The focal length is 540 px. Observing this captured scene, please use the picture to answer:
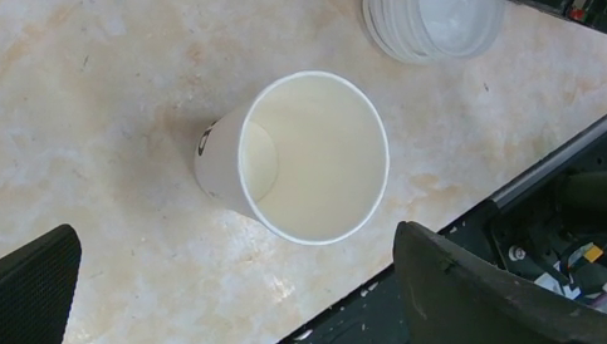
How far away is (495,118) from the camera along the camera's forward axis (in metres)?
0.50

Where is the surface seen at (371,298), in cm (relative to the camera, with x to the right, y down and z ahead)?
(5.1, 9.7, 42.8)

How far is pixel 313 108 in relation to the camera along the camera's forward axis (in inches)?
12.59

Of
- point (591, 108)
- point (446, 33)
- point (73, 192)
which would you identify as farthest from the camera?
point (591, 108)

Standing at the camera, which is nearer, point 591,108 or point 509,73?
point 509,73

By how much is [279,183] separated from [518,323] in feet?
0.97

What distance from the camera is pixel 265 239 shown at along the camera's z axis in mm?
386

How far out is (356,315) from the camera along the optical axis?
42.1cm

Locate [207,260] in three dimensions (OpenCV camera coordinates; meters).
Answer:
(-0.065, 0.060, 0.364)

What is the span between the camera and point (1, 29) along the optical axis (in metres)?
0.30

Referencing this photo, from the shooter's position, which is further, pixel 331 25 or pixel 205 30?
pixel 331 25

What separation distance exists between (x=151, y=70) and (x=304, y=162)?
0.12m

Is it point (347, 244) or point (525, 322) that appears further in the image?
point (347, 244)

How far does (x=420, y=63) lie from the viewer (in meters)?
0.45

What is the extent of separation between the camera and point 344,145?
1.050 ft

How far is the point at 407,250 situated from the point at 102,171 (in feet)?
0.80

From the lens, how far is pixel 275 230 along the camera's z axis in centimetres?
26.9

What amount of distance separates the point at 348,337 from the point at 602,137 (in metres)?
0.32

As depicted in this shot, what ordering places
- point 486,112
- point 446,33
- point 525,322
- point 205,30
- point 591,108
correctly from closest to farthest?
point 525,322 < point 205,30 < point 446,33 < point 486,112 < point 591,108

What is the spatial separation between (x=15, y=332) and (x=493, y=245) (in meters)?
0.44

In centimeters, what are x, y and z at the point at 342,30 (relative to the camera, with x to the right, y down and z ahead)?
(2.8, -10.8, 41.9)

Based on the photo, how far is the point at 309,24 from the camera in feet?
1.33

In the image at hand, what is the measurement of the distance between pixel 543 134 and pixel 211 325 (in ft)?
1.16
